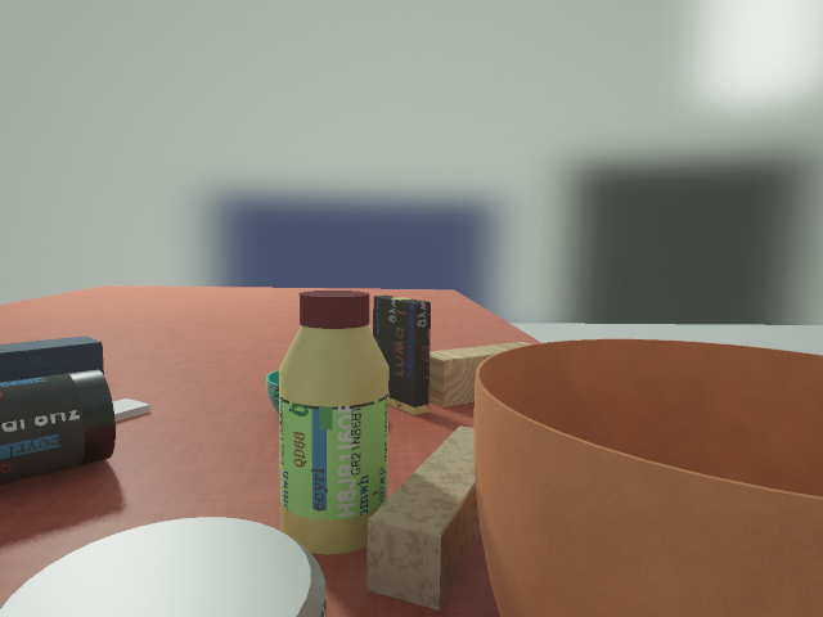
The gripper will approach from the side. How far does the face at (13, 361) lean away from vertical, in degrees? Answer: 0°.
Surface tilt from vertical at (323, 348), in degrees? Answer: 27°.
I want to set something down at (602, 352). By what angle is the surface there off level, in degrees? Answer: 90°.
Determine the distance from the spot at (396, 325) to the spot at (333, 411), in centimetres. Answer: 20.0cm.
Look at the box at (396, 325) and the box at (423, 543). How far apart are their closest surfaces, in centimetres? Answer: 10.5cm.
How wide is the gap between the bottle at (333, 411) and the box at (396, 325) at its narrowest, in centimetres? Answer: 13.8cm.
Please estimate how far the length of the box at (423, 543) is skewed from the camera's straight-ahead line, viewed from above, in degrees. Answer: 22°.
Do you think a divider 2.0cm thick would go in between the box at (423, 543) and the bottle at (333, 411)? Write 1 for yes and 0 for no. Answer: 0
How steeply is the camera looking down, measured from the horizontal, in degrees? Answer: 7°.
